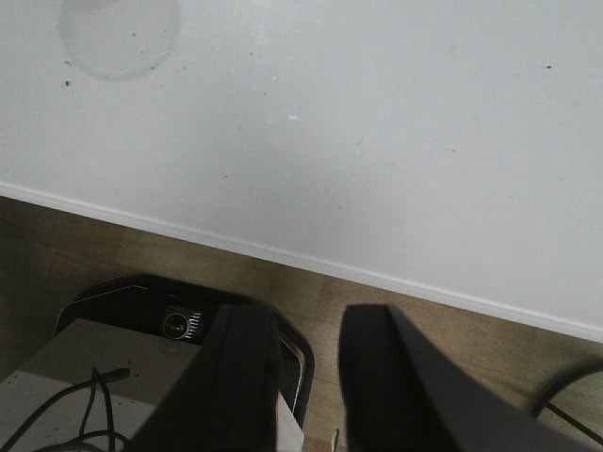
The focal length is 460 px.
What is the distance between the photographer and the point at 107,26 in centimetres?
35.7

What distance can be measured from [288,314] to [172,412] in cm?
104.3

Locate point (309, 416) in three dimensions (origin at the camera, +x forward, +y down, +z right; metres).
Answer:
(1.075, 0.464, 0.025)

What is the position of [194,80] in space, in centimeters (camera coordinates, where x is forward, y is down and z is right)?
(35.1, -10.1, -7.8)

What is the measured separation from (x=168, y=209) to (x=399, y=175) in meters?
0.17

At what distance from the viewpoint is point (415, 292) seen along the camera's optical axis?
33.3 cm

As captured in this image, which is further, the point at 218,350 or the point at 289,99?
the point at 289,99

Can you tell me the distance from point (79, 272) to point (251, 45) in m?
0.96

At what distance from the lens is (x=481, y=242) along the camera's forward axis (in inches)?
13.09

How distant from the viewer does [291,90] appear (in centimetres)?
34.8

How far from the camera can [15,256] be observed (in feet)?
3.73

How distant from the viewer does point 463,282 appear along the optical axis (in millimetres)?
331

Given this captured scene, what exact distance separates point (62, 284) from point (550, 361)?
1156 millimetres

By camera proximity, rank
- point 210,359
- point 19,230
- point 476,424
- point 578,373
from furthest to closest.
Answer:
point 19,230
point 578,373
point 210,359
point 476,424

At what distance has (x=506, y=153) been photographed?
33.8 cm

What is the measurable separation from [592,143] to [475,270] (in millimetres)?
125

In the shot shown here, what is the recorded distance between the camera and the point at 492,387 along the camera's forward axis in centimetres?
106.9

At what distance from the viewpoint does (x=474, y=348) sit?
3.542 feet

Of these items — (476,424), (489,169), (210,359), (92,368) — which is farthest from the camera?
(92,368)

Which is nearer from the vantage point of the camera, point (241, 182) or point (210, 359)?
point (210, 359)

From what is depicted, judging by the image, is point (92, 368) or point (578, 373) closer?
point (92, 368)

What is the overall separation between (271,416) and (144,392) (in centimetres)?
73.1

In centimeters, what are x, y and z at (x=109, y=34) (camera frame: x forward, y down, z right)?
(35.6, -13.8, -14.4)
